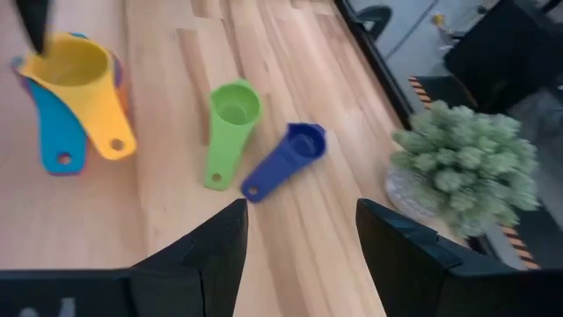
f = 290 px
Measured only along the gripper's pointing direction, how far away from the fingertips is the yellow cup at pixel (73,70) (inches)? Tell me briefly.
8 in more.
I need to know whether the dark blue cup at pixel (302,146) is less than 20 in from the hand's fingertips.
yes
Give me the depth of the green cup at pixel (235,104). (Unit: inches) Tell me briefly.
Roughly 14 in.
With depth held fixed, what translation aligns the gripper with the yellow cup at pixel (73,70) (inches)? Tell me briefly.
It needs 9 in left and 2 in up.
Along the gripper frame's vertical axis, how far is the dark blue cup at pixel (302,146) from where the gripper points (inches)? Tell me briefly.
Shift 2 in down.
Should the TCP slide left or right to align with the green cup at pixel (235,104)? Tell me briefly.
I'm going with left.
